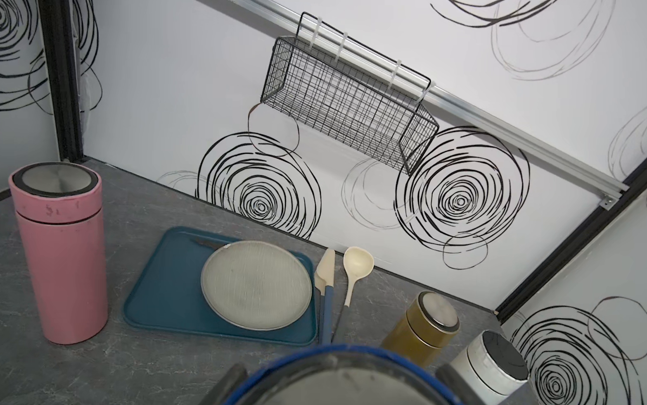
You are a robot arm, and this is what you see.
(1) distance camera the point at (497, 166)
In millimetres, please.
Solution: 616
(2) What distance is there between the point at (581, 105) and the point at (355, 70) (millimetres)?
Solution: 466
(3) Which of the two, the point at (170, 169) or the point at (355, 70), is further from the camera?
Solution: point at (170, 169)
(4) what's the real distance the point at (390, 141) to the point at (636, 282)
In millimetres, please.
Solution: 576
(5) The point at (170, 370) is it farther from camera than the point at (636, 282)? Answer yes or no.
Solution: no
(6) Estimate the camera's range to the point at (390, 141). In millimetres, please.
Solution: 616
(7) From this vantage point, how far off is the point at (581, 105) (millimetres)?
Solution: 536
